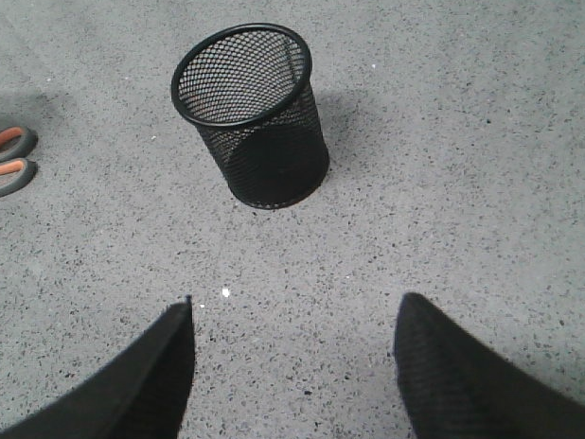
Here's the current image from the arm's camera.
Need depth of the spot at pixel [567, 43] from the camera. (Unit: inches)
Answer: 14.0 inches
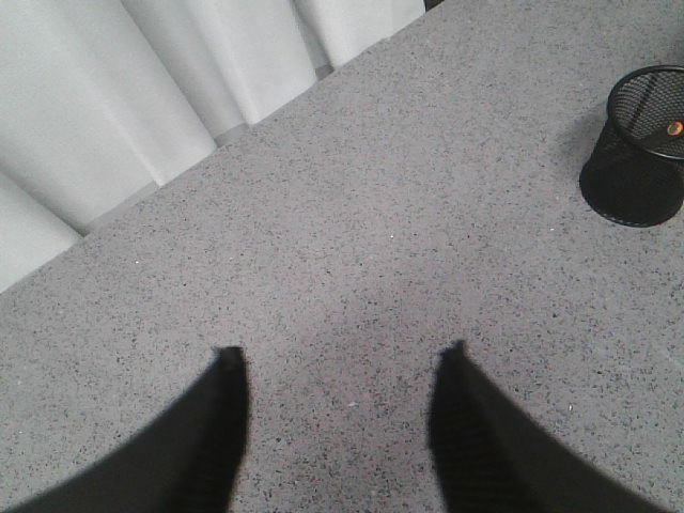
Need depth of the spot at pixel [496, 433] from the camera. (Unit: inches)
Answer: 3.1 inches
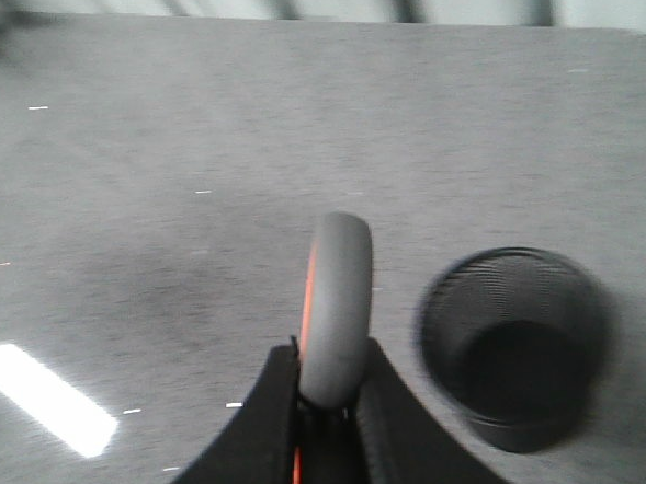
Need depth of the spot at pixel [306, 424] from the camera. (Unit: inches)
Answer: 3.7 inches
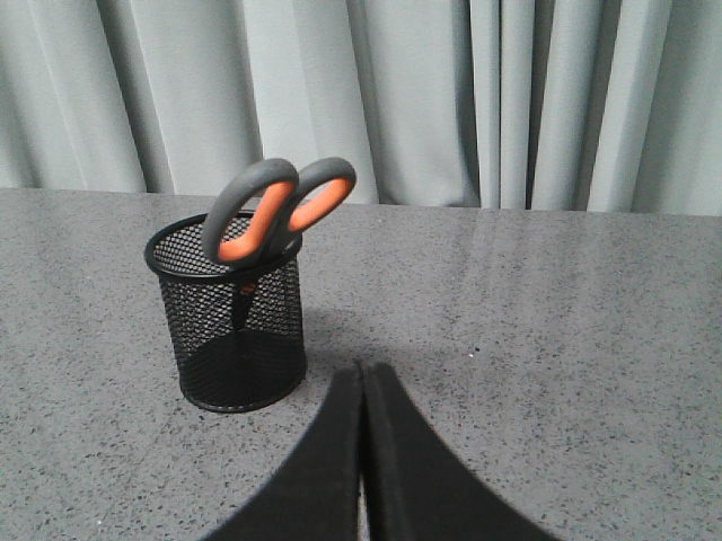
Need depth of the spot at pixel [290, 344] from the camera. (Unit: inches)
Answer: 13.2 inches
